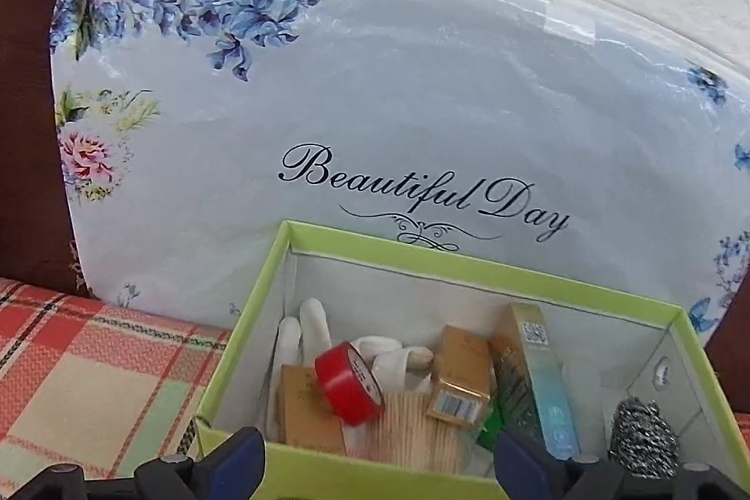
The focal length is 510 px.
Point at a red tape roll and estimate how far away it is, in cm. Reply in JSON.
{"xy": [349, 382], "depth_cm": 26.9}
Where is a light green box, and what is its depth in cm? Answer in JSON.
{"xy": [386, 488], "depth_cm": 19.6}
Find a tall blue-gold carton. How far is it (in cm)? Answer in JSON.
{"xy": [543, 389], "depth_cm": 27.1}
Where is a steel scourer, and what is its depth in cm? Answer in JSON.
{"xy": [643, 430], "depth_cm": 26.7}
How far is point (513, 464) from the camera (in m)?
0.125
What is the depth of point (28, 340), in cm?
30.6
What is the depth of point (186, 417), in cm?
28.9
